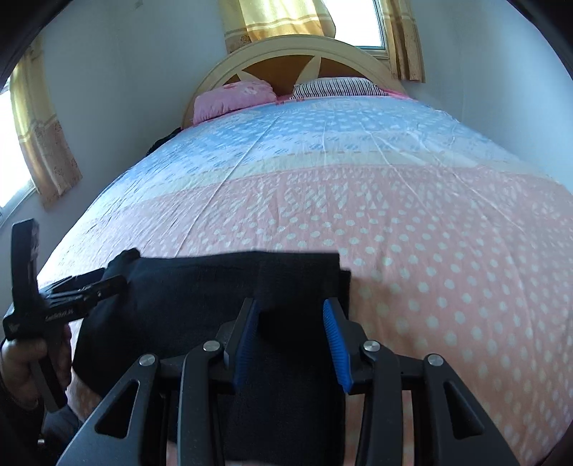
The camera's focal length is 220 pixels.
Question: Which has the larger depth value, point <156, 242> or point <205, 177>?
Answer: Looks like point <205, 177>.

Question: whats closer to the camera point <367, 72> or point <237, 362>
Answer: Point <237, 362> is nearer.

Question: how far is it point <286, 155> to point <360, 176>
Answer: My estimate is 0.181 m.

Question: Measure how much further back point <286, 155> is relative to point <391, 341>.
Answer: Close to 0.296 m.

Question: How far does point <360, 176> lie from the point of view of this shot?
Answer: Maybe 0.308 m.

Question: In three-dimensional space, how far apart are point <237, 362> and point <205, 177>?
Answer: My estimate is 0.440 m.

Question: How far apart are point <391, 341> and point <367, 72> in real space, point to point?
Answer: Approximately 1.865 m.

